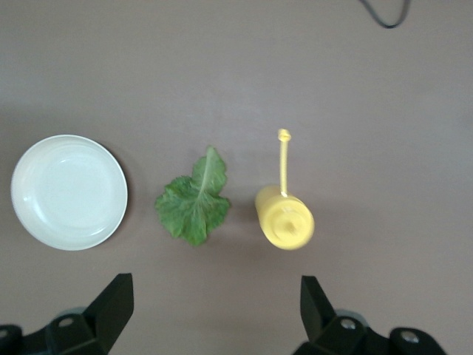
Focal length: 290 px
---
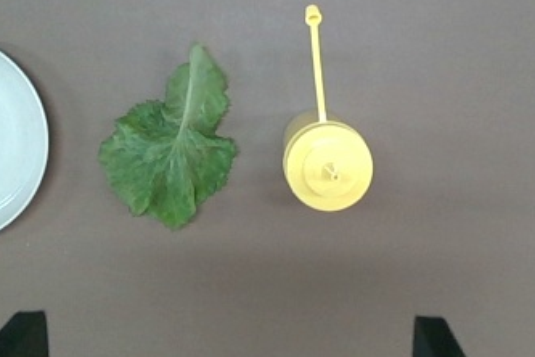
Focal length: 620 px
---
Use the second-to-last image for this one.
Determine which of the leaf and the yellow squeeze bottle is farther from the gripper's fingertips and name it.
the leaf

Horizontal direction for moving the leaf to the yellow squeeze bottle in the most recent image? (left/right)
right

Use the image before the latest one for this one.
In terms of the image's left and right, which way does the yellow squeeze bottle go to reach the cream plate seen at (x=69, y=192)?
left

